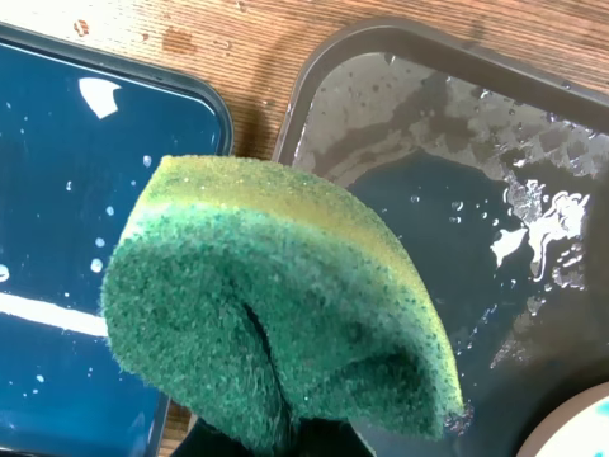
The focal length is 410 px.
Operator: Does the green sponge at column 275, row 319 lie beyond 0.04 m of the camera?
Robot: Yep
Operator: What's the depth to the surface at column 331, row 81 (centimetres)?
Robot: 21.6 cm
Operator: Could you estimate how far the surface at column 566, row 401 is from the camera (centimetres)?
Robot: 29.5 cm
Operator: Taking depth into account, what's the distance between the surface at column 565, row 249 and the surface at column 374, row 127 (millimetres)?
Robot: 144 mm
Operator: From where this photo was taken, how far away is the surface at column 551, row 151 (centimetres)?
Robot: 24.2 cm
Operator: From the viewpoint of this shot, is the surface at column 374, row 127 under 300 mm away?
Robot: Yep
